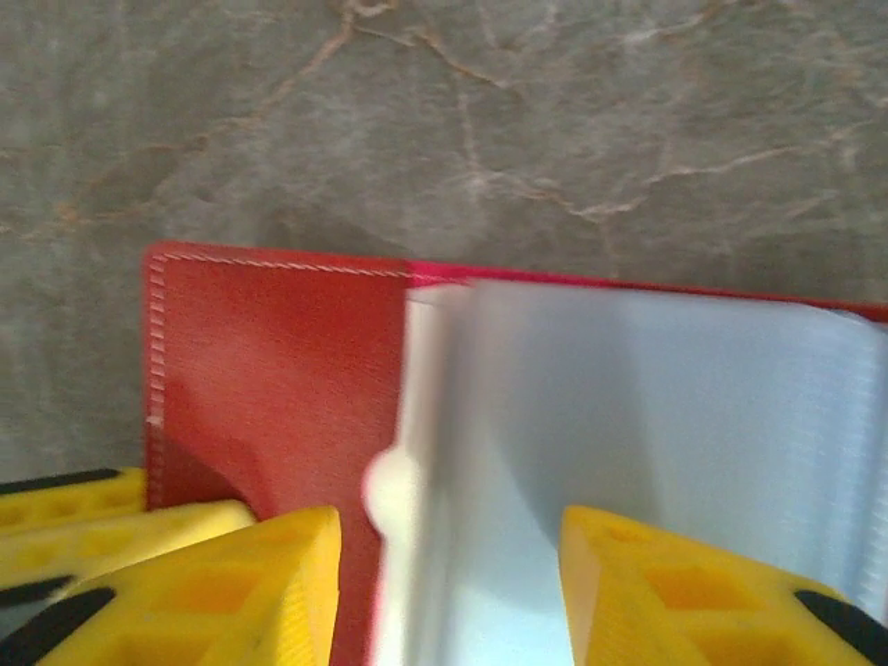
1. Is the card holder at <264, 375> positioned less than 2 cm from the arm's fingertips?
No.
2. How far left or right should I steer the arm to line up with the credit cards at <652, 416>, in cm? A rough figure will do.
right by 3
